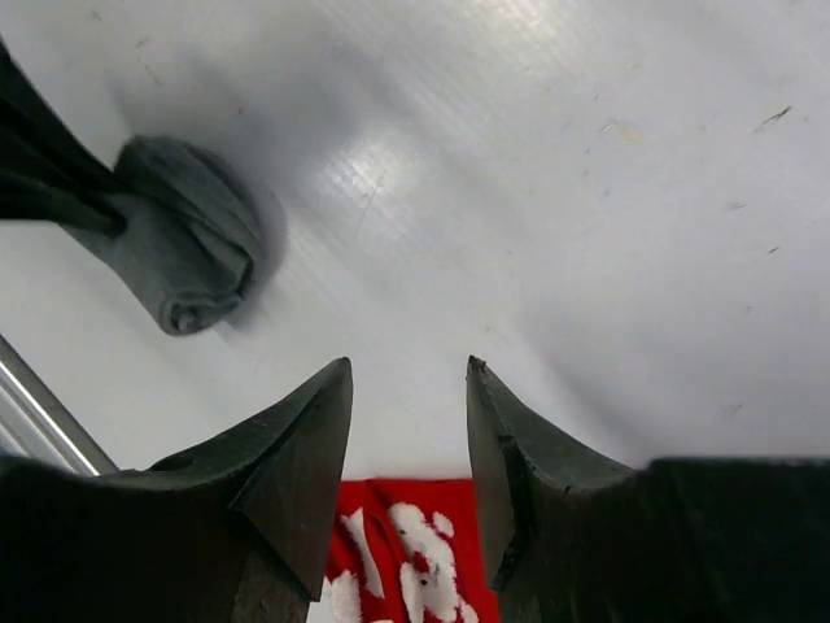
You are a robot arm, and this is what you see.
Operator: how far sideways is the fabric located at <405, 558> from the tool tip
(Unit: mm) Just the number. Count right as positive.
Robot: -4
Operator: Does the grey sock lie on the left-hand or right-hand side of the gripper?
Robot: left
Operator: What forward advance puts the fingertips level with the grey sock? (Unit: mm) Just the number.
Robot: 83
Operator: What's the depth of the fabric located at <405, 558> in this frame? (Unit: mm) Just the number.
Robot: 244
